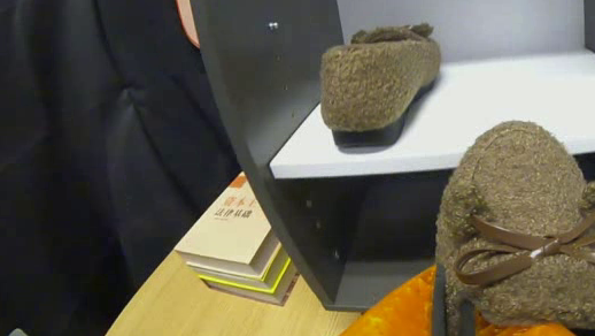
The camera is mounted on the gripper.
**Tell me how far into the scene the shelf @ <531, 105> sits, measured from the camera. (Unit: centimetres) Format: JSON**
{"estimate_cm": 26.2}

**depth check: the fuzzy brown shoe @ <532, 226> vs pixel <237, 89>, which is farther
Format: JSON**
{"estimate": "pixel <237, 89>"}

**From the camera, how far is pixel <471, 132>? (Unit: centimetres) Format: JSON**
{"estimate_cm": 25.0}

